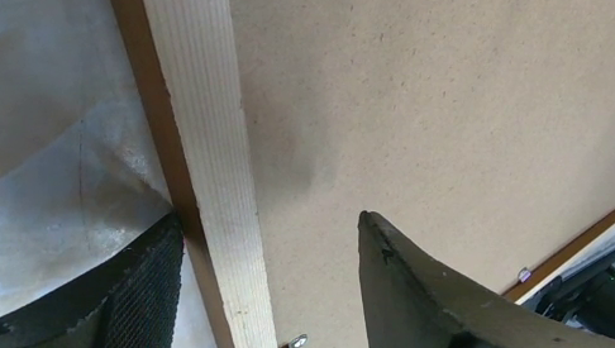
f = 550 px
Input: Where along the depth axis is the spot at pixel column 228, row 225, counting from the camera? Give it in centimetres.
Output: 14.6 centimetres
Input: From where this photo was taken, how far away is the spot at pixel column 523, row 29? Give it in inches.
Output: 7.6 inches
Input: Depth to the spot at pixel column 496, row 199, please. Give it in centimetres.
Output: 27.4 centimetres
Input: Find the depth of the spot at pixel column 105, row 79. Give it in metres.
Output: 0.110 metres
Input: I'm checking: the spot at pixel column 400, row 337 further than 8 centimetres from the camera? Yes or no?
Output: Yes
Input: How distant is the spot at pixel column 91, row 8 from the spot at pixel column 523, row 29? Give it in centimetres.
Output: 15.0 centimetres
